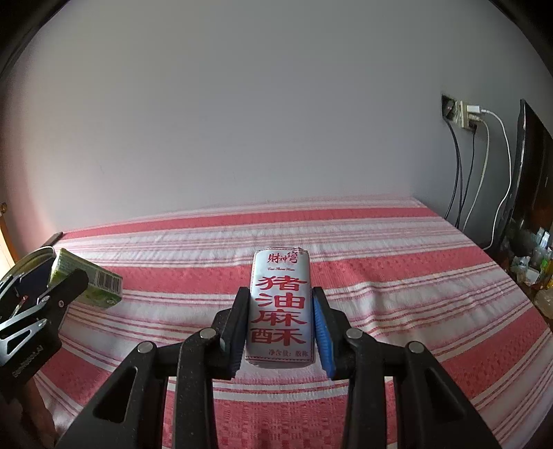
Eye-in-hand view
the spot at pixel 431,296 camera distance (millimeters) = 186
camera-to-spot at pixel 237,262 distance (millimeters) = 271
the spot at pixel 304,227 camera distance (millimeters) = 341
the spot at pixel 286,415 range from camera (millimeters) = 107
the spot at pixel 454,216 depth value (millimeters) = 489
